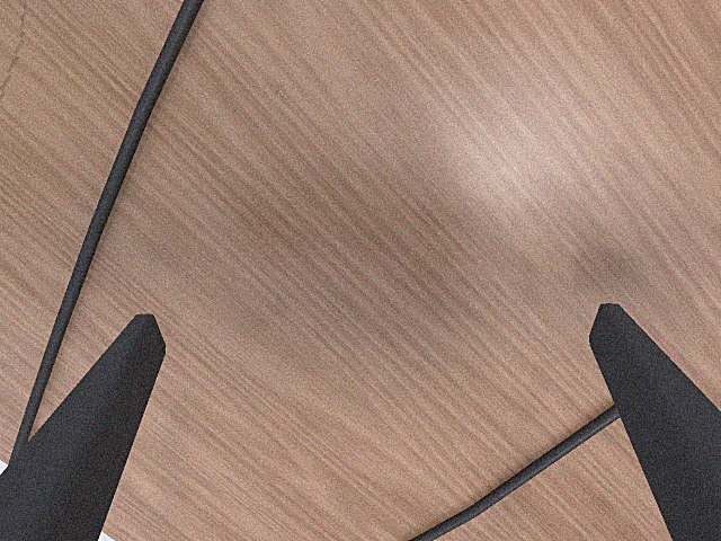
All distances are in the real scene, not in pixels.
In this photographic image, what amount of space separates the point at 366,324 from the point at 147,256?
5.6 cm

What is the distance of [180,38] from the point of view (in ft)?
0.342

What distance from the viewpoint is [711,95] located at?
100 mm

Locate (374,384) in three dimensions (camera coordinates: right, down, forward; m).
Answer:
(0.004, 0.030, 0.138)

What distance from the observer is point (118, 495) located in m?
0.168

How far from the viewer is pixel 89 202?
0.125m

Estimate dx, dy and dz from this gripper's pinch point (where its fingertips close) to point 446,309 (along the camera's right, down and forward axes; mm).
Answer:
(18, -2, 18)

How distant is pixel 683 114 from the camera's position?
10.2 centimetres

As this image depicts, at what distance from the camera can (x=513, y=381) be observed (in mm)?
133

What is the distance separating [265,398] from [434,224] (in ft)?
0.221

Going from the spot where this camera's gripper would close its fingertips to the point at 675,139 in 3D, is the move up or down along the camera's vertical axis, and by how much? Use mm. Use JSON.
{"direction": "up", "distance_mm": 37}

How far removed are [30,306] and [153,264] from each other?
39 mm

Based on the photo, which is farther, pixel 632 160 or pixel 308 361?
pixel 308 361

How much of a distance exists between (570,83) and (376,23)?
1.54 inches

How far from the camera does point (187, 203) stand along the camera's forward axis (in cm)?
12.2

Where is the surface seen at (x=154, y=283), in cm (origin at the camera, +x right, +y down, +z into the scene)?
(-5.2, 0.3, 13.3)

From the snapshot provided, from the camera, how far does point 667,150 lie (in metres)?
0.105

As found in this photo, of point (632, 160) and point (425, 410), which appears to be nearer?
point (632, 160)

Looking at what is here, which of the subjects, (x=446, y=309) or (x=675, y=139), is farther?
(x=446, y=309)

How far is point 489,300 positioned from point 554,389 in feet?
0.100

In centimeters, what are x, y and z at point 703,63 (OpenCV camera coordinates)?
(6.4, -3.8, 9.8)

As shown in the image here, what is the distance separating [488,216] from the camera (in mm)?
115

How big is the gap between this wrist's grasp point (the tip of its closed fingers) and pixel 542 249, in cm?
4.2

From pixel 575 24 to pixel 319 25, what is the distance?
48 mm
